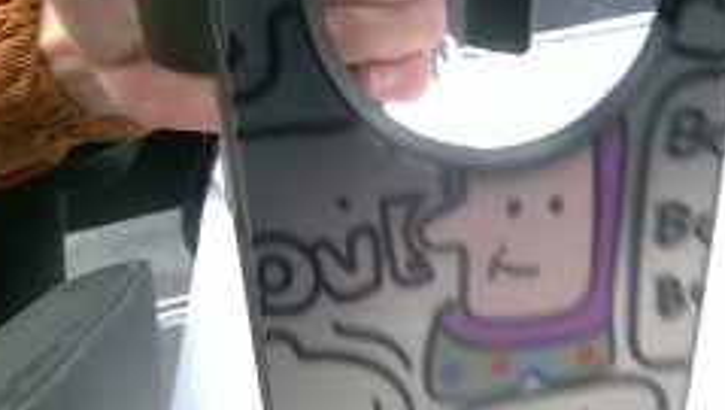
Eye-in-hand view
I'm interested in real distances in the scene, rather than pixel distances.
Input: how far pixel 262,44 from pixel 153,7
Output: 1.3 centimetres.
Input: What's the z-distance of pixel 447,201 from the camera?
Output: 8.6 centimetres.
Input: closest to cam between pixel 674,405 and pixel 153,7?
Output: Pixel 153,7.
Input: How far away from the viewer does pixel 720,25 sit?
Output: 8.3 centimetres.
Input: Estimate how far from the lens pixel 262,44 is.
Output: 7.5 centimetres.
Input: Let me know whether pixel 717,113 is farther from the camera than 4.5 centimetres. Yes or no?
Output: Yes.
